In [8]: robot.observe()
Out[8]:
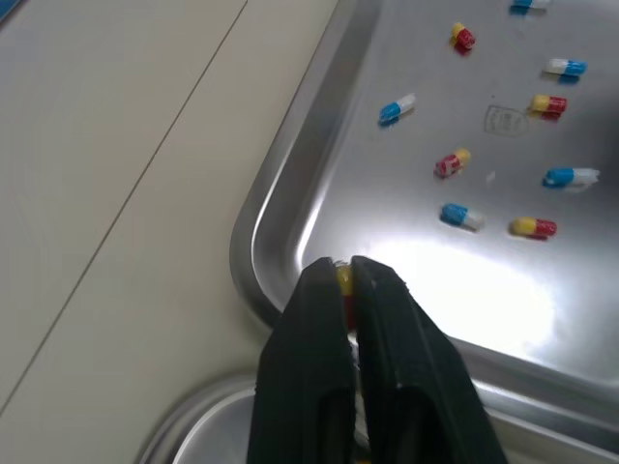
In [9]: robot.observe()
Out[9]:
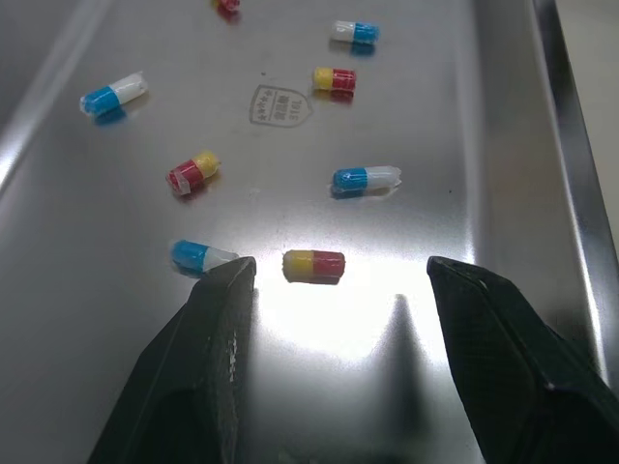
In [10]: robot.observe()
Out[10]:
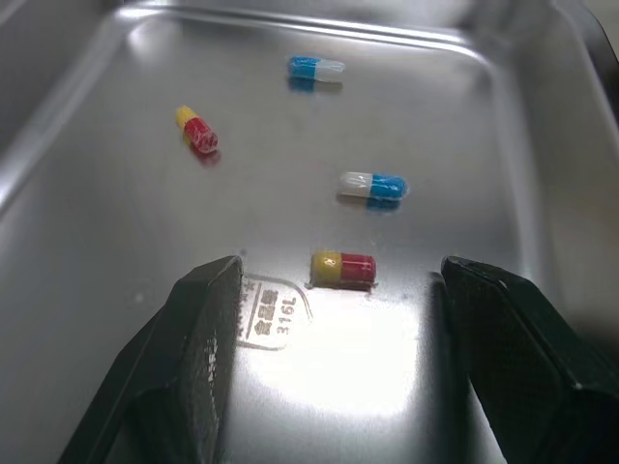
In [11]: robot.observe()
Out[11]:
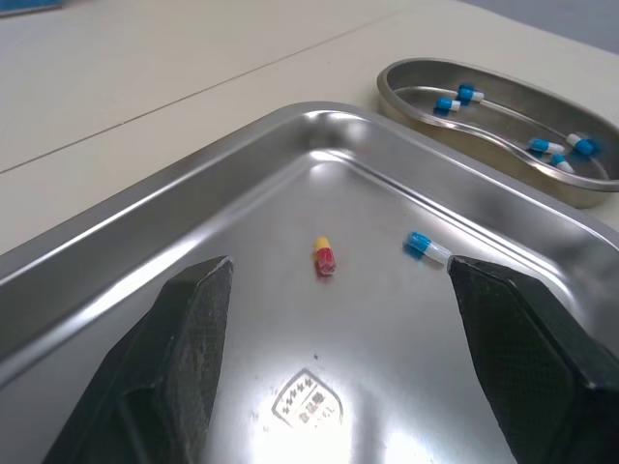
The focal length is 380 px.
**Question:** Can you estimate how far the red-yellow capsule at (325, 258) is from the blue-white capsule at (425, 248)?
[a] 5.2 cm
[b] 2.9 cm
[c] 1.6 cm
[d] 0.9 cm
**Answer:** a

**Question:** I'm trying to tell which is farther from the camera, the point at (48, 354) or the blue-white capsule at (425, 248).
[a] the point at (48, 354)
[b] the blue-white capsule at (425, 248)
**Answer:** b

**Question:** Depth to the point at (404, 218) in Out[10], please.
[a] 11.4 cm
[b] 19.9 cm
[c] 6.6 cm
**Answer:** a

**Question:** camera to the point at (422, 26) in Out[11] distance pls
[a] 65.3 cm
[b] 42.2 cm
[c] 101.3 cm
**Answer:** b

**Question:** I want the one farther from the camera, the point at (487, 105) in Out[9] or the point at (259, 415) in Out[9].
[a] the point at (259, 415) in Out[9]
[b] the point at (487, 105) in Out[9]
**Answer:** b

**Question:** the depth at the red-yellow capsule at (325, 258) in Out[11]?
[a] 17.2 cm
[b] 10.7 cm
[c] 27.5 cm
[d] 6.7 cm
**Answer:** a

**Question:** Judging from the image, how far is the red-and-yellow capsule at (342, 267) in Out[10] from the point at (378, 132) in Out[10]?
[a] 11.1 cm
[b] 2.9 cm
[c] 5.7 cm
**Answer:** c

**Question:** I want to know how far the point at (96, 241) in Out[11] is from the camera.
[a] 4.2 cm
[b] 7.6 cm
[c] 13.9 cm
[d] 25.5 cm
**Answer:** c

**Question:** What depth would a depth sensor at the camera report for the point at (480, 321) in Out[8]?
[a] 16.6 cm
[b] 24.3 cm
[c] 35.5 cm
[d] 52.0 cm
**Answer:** a

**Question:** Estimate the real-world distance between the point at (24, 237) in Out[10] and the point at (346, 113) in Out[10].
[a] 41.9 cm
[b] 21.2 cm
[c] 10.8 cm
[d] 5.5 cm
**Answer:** c

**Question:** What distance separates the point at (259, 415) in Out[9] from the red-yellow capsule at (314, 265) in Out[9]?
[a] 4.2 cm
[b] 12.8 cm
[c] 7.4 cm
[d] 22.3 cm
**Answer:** a

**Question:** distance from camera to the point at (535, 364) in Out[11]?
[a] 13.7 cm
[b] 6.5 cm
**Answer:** b

